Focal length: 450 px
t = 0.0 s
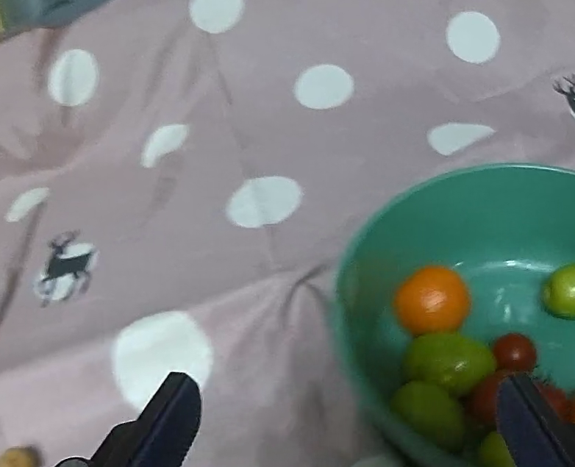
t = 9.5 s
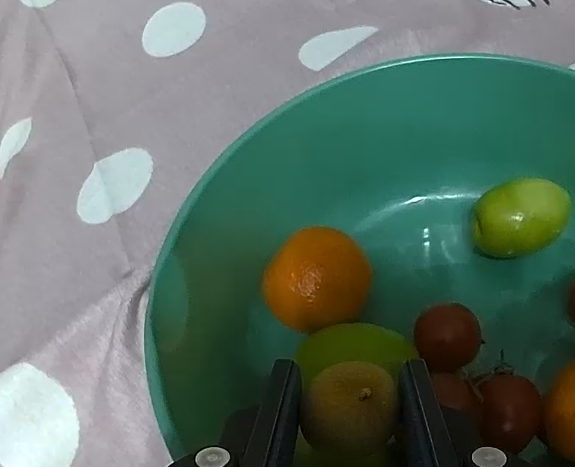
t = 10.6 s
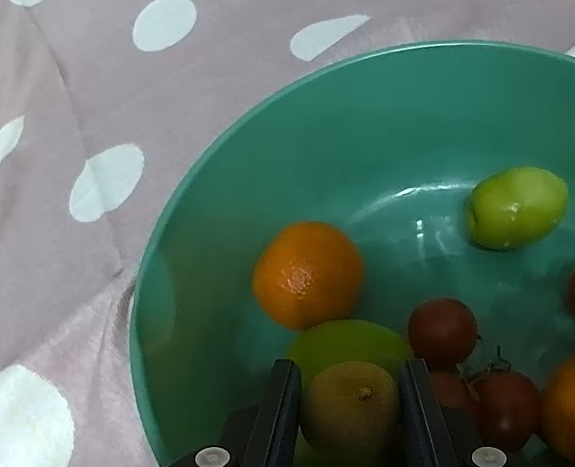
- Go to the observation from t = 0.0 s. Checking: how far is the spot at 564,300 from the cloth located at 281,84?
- 41.1 centimetres
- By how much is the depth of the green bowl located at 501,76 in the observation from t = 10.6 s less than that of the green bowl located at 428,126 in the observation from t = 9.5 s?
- 2.9 centimetres
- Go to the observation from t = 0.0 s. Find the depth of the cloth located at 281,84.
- 53.3 centimetres
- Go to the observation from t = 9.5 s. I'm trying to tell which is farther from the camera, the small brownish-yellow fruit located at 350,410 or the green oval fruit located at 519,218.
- the green oval fruit
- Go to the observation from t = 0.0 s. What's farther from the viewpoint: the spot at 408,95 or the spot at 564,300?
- the spot at 408,95
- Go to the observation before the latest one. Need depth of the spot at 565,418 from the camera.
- 12.1 centimetres
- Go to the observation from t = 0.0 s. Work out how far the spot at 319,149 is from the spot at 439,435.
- 31.7 centimetres
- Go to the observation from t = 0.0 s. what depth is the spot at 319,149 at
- 45.0 centimetres
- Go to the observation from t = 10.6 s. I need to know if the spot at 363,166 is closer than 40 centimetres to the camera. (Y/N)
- Y
